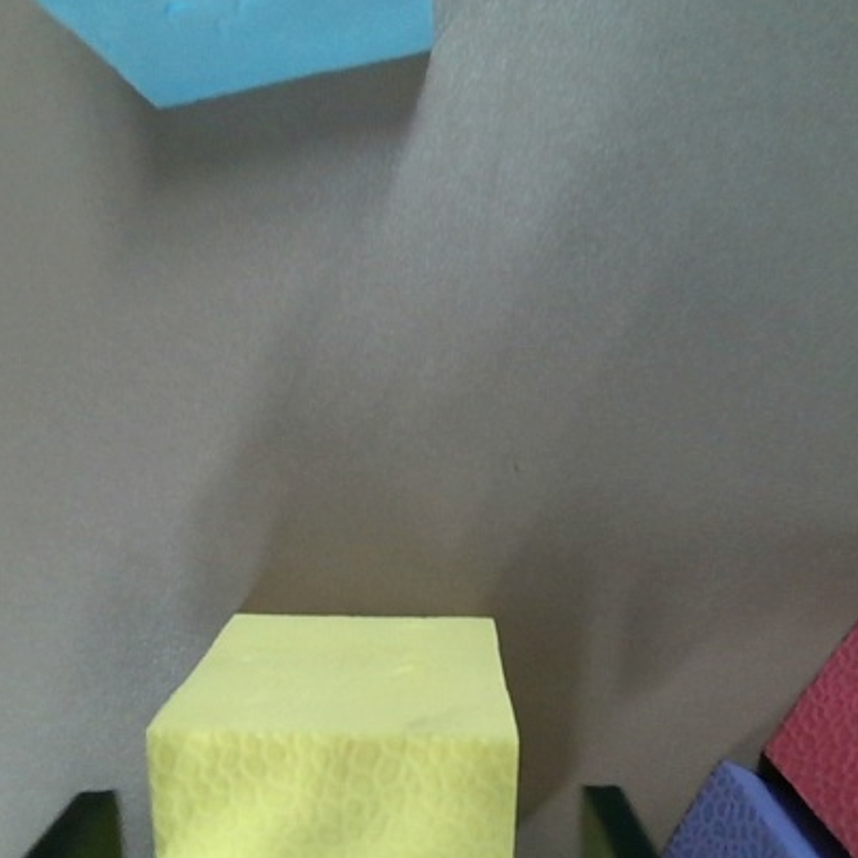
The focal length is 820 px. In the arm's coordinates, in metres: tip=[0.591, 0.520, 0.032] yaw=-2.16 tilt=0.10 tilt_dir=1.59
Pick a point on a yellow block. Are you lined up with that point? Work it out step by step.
Yellow block: at (340, 846)
Going straight down, the gripper lands at: (351, 805)
Offset right in the picture ~ 0.003 m
Offset up in the picture ~ 0.010 m (as if seen from straight overhead; perspective puts the point's pixel below the landing spot)
Picture right, in the arm's axes = (cos(yaw), sin(yaw)) = (cos(-2.16), sin(-2.16)) = (-0.556, -0.831)
Picture up, in the arm's axes = (-sin(yaw), cos(yaw)) = (0.831, -0.556)
Move = offset right * picture right + offset up * picture up = 0.003 * (-0.556, -0.831) + 0.010 * (0.831, -0.556) = (0.007, -0.008) m
New position = tip + move = (0.591, 0.520) + (0.007, -0.008) = (0.598, 0.512) m
Distance to move = sqrt(0.007**2 + (-0.008)**2) = 0.011 m
Lined up (within 0.02 m)? 0.011 < 0.02, so yes
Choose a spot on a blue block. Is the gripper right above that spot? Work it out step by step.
Blue block: at (255, 39)
Going straight down, the gripper lands at: (351, 805)
Offset right in the picture ~ -0.016 m
Offset up in the picture ~ 0.144 m
Picture right, in the arm's axes = (cos(yaw), sin(yaw)) = (cos(-2.16), sin(-2.16)) = (-0.556, -0.831)
Picture up, in the arm's axes = (-sin(yaw), cos(yaw)) = (0.831, -0.556)
Move = offset right * picture right + offset up * picture up = -0.016 * (-0.556, -0.831) + 0.144 * (0.831, -0.556) = (0.129, -0.067) m
New position = tip + move = (0.591, 0.520) + (0.129, -0.067) = (0.720, 0.453) m
Distance to move = sqrt(0.129**2 + (-0.067)**2) = 0.145 m
Lined up (within 0.02 m)? 0.145 >= 0.02, so no
